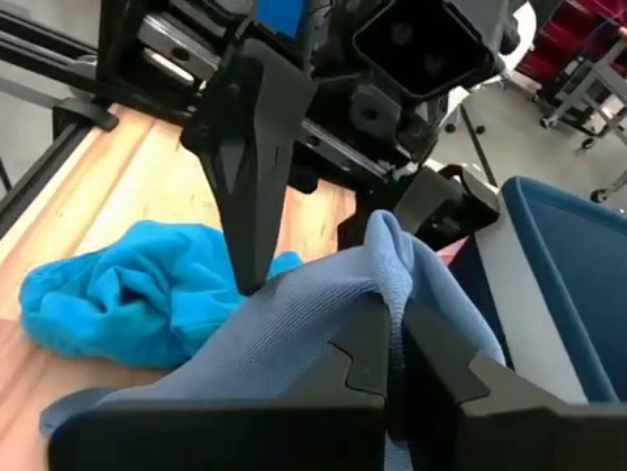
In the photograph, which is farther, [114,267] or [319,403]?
[114,267]

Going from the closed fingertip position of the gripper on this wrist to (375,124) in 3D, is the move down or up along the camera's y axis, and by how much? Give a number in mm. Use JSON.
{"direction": "up", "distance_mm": 70}

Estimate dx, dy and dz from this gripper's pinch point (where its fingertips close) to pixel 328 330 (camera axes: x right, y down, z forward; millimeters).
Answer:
(-16, 5, 1)

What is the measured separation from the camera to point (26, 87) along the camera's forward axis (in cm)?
148.3

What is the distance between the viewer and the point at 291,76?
0.506 feet

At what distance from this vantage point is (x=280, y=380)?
0.376 feet

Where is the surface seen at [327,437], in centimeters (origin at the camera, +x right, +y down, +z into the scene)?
(0.1, 1.7, 3.5)

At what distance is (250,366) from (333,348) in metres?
0.051

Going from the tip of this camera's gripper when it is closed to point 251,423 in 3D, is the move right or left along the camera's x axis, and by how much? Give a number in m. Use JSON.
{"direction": "left", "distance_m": 0.025}

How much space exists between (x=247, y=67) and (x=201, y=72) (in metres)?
0.030

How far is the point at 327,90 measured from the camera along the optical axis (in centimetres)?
18.5

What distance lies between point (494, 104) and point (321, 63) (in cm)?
396.1

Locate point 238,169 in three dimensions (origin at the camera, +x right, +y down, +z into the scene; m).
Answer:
(-0.027, -0.024, 0.157)

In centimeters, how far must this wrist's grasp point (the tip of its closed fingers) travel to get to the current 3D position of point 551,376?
9.4

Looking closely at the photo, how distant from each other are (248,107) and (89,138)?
398 millimetres

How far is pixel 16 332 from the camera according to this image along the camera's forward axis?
12.83 inches

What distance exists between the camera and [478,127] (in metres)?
3.089

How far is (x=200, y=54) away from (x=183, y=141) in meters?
0.036

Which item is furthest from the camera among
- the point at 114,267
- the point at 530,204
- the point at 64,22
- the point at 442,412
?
the point at 64,22

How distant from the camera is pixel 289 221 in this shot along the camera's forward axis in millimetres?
518

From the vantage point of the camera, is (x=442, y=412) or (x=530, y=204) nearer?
(x=442, y=412)

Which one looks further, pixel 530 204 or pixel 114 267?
pixel 114 267

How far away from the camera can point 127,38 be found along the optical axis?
0.535 ft

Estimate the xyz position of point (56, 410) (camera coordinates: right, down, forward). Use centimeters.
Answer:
(-17.0, 11.7, 29.6)

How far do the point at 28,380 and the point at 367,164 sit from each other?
281 mm

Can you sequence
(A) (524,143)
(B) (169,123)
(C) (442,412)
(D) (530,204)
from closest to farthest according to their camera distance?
(C) (442,412) → (D) (530,204) → (B) (169,123) → (A) (524,143)

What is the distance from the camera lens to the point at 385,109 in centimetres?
18.8
